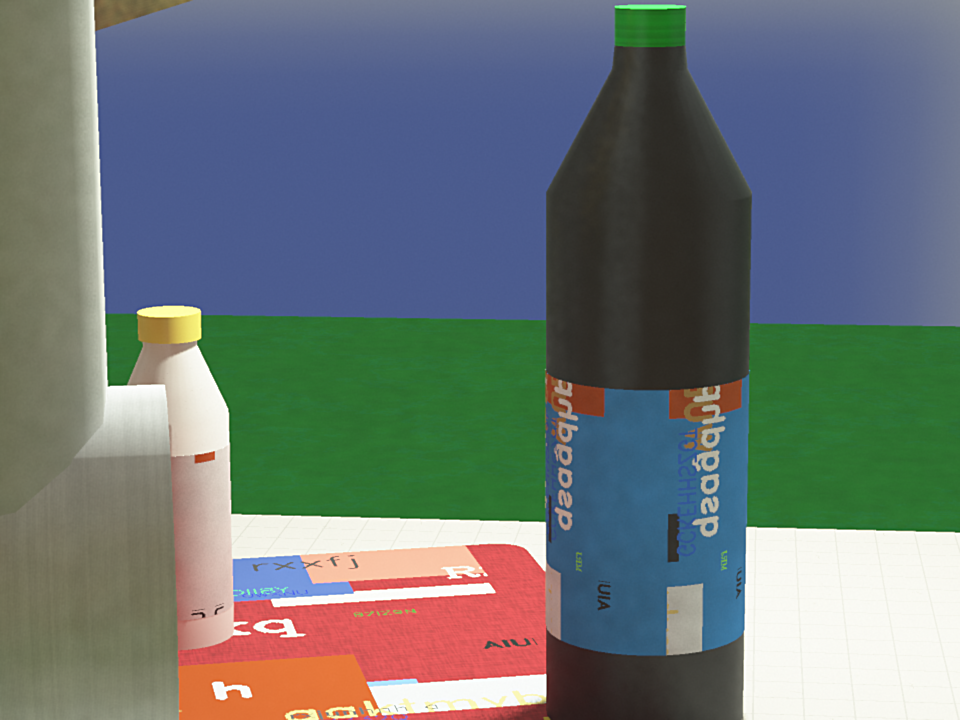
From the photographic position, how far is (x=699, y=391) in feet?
3.24

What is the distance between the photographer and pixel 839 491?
155.19 inches

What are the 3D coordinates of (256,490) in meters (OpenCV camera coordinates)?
(-0.375, 0.219, 3.970)

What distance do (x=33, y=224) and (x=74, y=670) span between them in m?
0.13

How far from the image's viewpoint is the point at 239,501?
3897 millimetres

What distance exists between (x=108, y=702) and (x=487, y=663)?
46.9 centimetres

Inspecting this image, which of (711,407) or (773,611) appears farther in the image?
(773,611)

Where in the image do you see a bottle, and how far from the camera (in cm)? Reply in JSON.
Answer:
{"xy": [647, 396], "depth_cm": 98.3}

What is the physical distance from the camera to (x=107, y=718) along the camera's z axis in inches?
26.53

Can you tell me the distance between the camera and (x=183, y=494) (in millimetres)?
1130

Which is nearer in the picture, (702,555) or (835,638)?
(702,555)

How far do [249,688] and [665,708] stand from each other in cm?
20.1

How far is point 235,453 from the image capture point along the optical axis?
4.24 meters

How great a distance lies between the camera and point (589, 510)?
1.00m

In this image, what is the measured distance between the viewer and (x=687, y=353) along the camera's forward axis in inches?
38.64

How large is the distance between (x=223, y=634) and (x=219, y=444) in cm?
9.5

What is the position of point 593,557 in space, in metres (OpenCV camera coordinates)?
(0.048, 0.084, 1.004)
